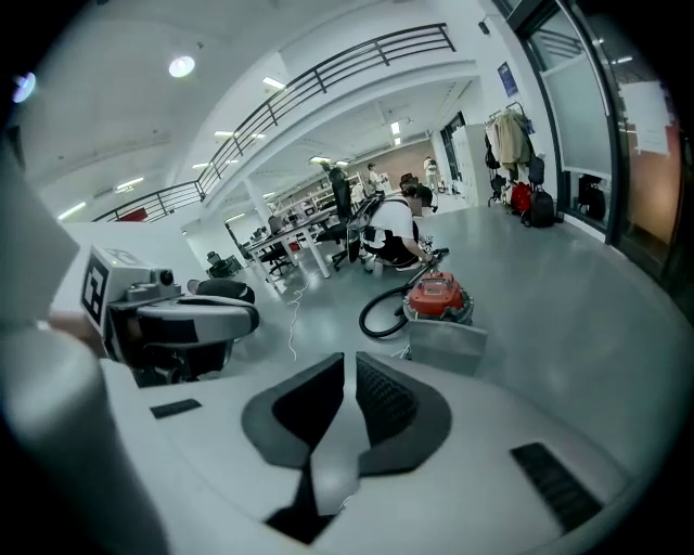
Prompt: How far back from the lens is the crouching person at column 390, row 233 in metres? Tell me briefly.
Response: 1.5 m, roughly.

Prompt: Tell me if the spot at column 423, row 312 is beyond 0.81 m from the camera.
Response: no

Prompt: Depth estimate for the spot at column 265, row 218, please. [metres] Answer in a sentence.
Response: It's about 4.0 m away.

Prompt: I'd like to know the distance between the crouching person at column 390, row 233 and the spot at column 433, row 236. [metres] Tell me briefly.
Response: 1.1 m or so.

